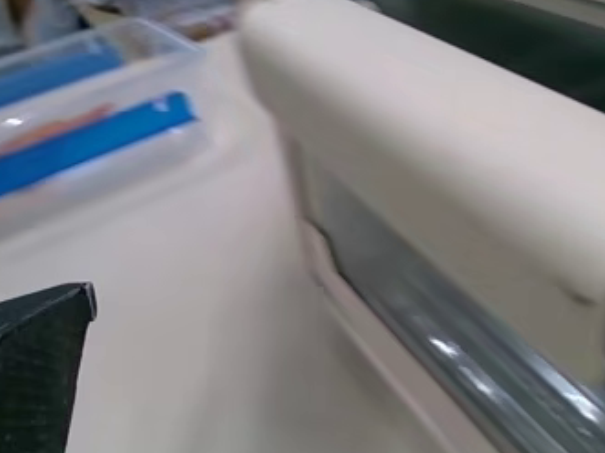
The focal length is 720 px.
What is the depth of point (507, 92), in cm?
11.3
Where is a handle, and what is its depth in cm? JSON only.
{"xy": [468, 167], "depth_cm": 10.3}
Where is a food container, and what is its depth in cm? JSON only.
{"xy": [50, 137], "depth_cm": 42.2}
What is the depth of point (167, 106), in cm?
44.7
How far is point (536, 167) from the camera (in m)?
0.093
